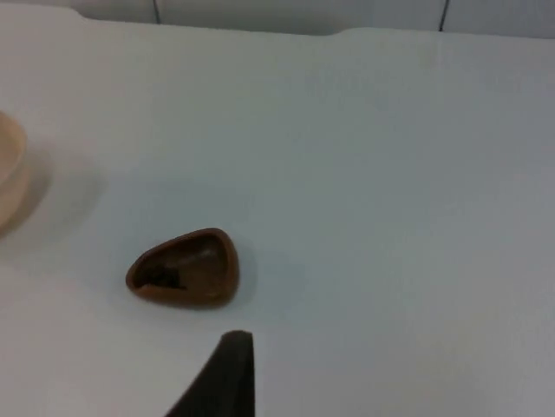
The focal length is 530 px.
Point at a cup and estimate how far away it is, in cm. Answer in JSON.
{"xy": [185, 268], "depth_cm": 46.8}
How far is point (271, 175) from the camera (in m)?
0.547
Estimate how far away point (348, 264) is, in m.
0.471
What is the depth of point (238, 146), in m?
0.579
